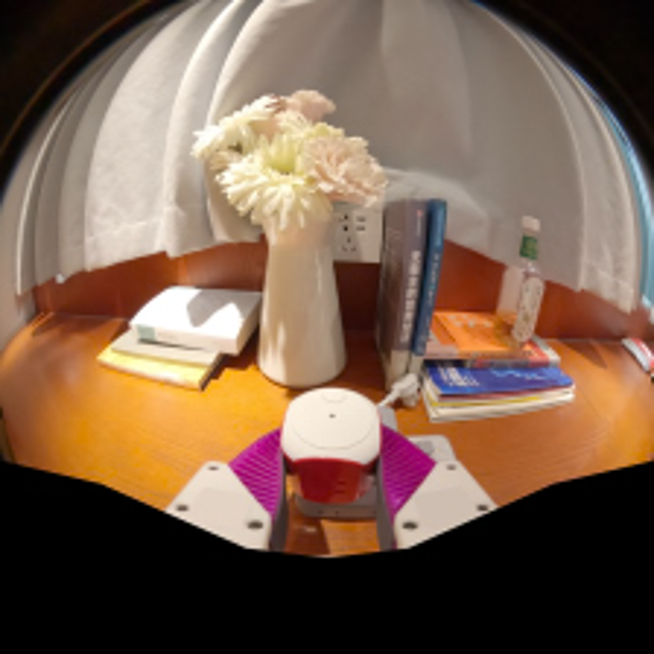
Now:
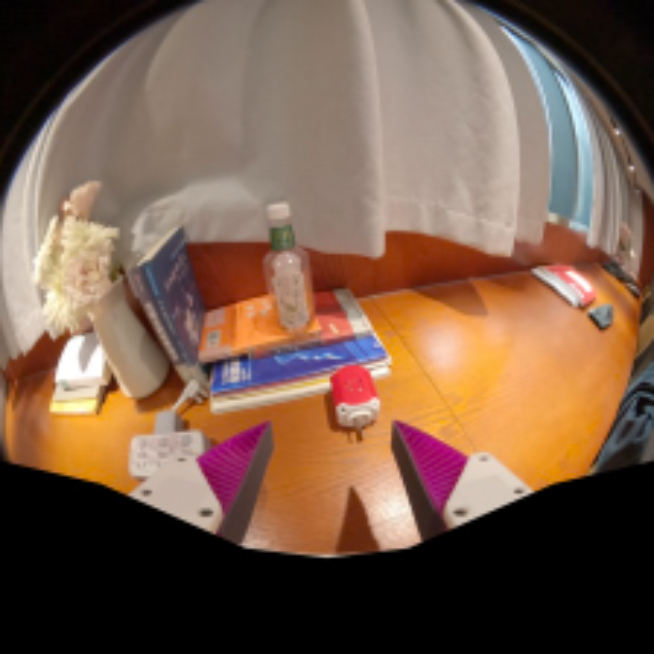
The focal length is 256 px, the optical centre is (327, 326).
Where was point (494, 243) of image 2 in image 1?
[623, 300]
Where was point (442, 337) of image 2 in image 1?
[590, 378]
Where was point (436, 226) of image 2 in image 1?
[589, 281]
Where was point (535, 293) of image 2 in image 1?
[626, 357]
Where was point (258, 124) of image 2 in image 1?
[486, 144]
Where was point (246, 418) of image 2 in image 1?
[474, 430]
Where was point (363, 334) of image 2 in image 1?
[554, 362]
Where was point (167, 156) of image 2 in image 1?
[401, 130]
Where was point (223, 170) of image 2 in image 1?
[453, 171]
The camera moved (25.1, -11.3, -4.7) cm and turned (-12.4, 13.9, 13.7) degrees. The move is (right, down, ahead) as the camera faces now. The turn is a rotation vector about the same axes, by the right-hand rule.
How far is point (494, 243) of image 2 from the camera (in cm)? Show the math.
In image 1: (623, 300)
Lens distortion: too large to triangulate
Depth ≈ 38.2 cm
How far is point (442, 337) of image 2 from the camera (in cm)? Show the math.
In image 1: (590, 378)
Lens distortion: too large to triangulate
Depth ≈ 46.7 cm
